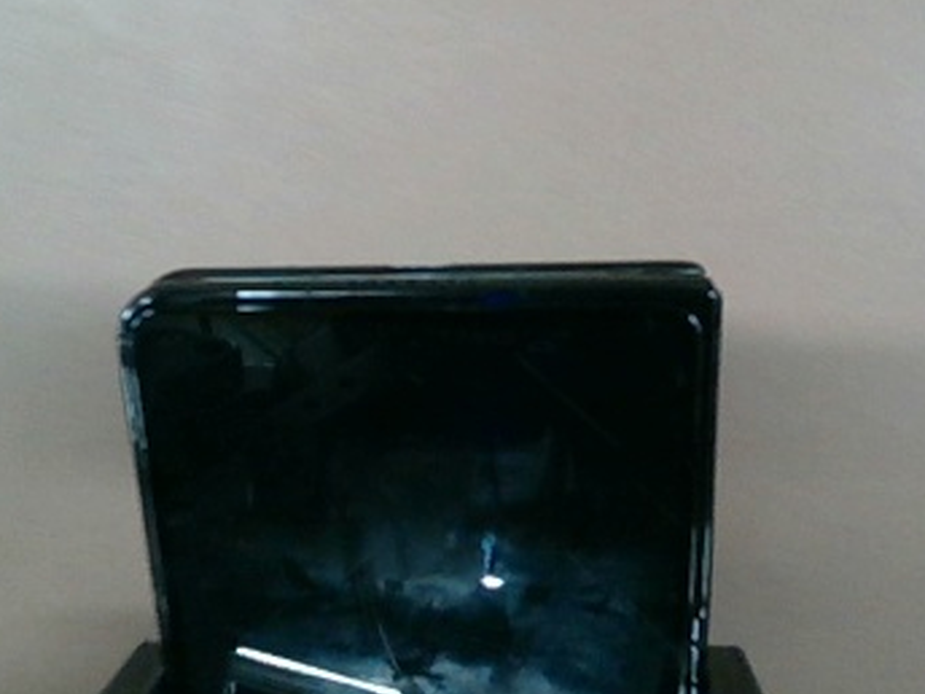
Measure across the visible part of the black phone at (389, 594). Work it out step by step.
Actual span ≈ 6.8 cm
Edge pixels: (157, 594), (705, 594)
Apparent span = 705 − 157 = 548 px
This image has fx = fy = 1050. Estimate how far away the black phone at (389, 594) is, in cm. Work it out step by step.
Distance from the camera = focal length × actual span / apparent span = 1050 × 6.8 / 548 = 13.0 cm
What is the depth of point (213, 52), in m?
0.20
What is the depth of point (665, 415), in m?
0.12
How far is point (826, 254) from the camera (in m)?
0.22
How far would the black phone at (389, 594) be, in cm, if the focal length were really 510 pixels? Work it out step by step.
Distance from the camera = focal length × actual span / apparent span = 510 × 6.8 / 548 = 6.3 cm
